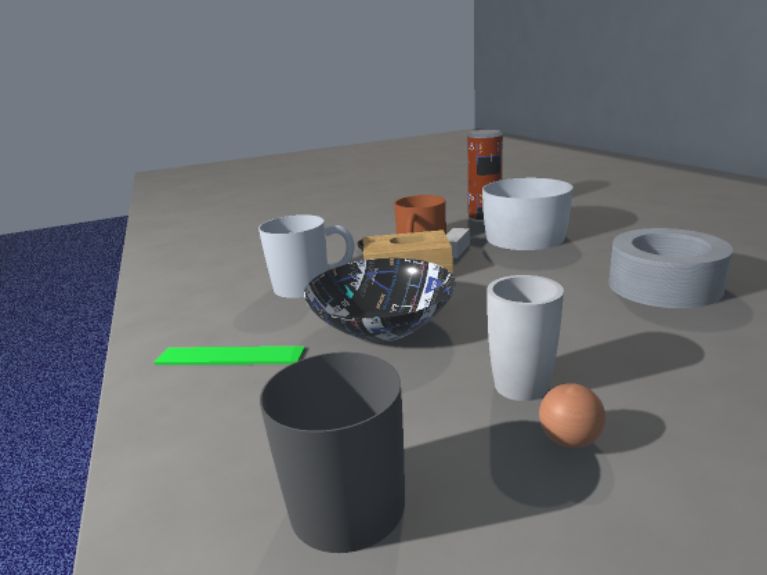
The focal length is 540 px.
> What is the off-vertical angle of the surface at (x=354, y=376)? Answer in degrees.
1°
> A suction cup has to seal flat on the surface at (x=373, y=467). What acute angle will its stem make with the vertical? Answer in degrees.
88°
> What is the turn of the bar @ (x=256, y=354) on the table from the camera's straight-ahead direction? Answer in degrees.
81°
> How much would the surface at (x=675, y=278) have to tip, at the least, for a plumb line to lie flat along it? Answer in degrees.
0°
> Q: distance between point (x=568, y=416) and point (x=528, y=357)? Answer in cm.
6.2 centimetres
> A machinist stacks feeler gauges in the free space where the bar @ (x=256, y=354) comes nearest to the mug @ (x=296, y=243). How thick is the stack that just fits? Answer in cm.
12.0 centimetres
